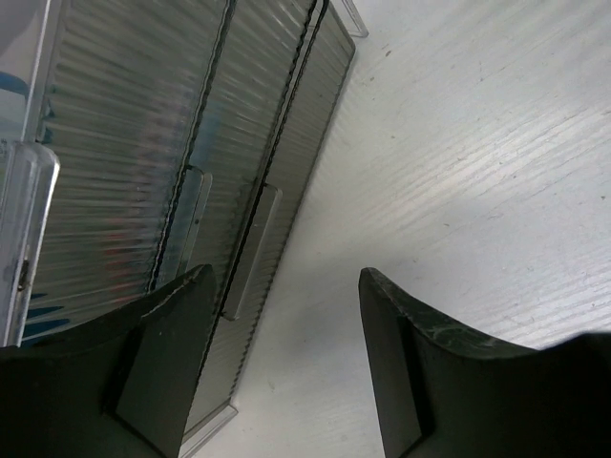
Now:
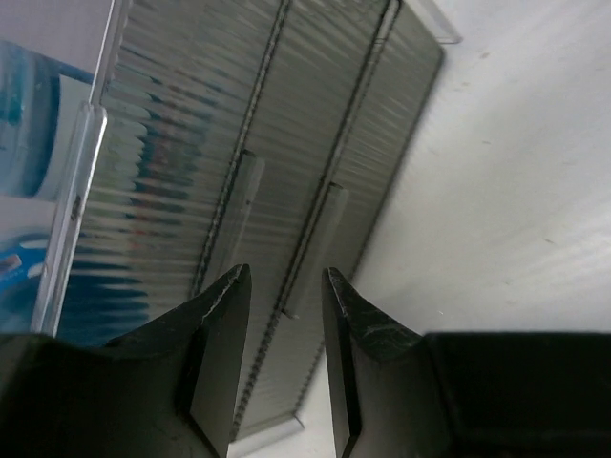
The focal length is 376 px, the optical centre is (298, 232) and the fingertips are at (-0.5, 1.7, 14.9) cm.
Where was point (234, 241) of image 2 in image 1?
[181, 255]
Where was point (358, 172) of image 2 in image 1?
[285, 169]
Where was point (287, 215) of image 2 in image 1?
[227, 220]
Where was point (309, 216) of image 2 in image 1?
[244, 218]
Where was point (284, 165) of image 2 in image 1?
[224, 172]
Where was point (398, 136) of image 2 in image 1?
[317, 129]
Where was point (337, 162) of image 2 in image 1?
[268, 163]
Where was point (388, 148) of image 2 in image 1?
[309, 141]
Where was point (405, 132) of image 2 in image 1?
[323, 124]
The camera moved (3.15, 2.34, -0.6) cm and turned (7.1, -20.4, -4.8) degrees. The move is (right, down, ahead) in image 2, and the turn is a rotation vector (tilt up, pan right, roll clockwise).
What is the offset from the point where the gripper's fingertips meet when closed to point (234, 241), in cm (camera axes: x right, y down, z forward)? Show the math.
In image 1: (181, 255)
Lens distortion: small
Without the rotation = (181, 255) rotated by (-7.1, 20.4, 4.8) degrees = (314, 297)
Shift in x = 314 − 234 = 80 px
Pixels from centre = 314 − 298 = 16 px
Depth = (focal length × move right − pixels from centre × move ahead) ÷ shift = (376 × 3.15 − 16 × (-0.6)) ÷ 80 = (1184.4 − (-9.6)) ÷ 80 = 1194 ÷ 80 = 14.9 cm
Right of the camera = (x − centre x) × depth ÷ focal length = (234 − 298) × 14.9 ÷ 376 = -2.5 cm
Down from the camera = (y − centre y) × depth ÷ focal length = (241 − 232) × 14.9 ÷ 376 = 0.4 cm
Offset = (right, down, depth) − fingertips = (-2.5, 0.4, 14.9) − (-0.5, 1.7, 14.9) = (-2.0, -1.3, 0.0) cm
Would closing now pinch that exact spot? maybe
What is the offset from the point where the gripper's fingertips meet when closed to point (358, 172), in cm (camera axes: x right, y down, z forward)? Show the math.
In image 1: (285, 169)
Lens distortion: small
Without the rotation = (285, 169) rotated by (-7.1, 20.4, 4.8) degrees = (426, 219)
Shift in x = 426 − 358 = 68 px
Pixels from centre = 426 − 298 = 128 px
Depth = (focal length × move right − pixels from centre × move ahead) ÷ shift = (376 × 3.15 − 128 × (-0.6)) ÷ 68 = (1184.4 − (-76.8)) ÷ 68 = 1261.2 ÷ 68 = 18.5 cm
Right of the camera = (x − centre x) × depth ÷ focal length = (358 − 298) × 18.5 ÷ 376 = 3.0 cm
Down from the camera = (y − centre y) × depth ÷ focal length = (172 − 232) × 18.5 ÷ 376 = -3.0 cm
Offset = (right, down, depth) − fingertips = (3.0, -3.0, 18.5) − (-0.5, 1.7, 14.9) = (3.5, -4.7, 3.6) cm
Would closing now pinch that exact spot? no
